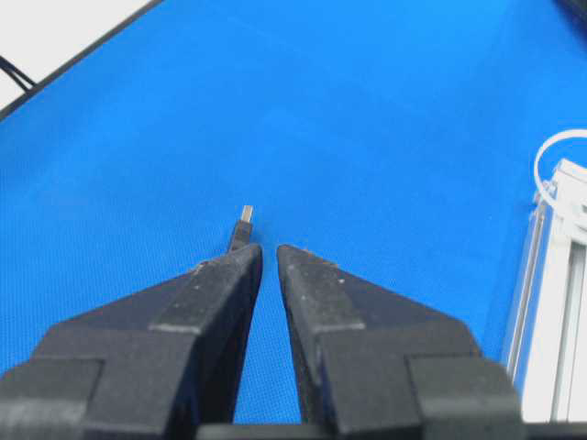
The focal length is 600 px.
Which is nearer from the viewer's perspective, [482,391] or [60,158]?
[482,391]

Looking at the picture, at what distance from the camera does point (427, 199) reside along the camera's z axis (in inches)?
12.77

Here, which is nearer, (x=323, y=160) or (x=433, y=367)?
(x=433, y=367)

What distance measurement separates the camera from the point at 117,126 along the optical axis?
30.7cm

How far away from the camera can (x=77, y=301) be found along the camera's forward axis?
242mm

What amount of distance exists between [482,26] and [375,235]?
249mm

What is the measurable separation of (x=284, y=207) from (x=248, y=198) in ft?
0.062

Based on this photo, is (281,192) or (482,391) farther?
(281,192)

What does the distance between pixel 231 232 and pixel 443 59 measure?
0.741 ft

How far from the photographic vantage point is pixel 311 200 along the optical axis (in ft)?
1.001

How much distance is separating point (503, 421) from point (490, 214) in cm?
27.6

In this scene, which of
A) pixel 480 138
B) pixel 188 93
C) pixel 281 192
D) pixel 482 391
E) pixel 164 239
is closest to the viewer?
pixel 482 391

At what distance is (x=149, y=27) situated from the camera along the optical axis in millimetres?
365

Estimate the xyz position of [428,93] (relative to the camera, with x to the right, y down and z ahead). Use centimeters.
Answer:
(9.0, -8.8, 38.7)

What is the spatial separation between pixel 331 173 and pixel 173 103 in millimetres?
95

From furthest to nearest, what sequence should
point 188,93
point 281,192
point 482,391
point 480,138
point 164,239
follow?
point 480,138, point 188,93, point 281,192, point 164,239, point 482,391

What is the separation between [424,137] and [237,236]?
147 mm

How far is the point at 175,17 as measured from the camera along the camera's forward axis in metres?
0.377

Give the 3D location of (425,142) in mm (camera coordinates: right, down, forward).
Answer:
(80, -51, 354)

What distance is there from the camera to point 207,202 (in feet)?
0.949

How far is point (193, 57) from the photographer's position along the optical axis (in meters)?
0.356

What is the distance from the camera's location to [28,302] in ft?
0.779

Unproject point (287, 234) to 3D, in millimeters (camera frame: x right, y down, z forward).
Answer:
(-1, 3, 288)
